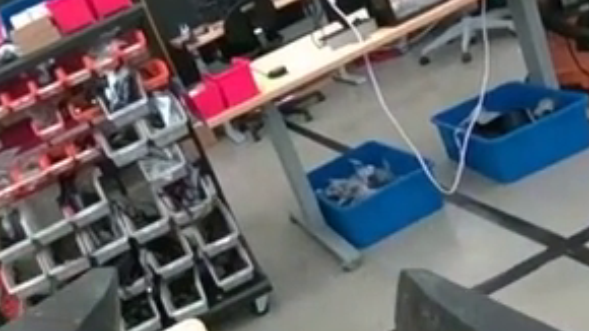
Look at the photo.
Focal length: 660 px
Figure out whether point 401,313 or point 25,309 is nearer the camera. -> Point 401,313.
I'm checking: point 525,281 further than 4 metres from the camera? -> No.
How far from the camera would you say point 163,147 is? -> Approx. 2.26 metres.
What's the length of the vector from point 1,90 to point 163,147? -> Approx. 0.59 metres.
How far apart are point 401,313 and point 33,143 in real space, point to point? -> Approx. 2.32 metres.
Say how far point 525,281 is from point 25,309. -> Approx. 1.70 metres.
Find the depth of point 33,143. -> Approx. 2.22 metres.
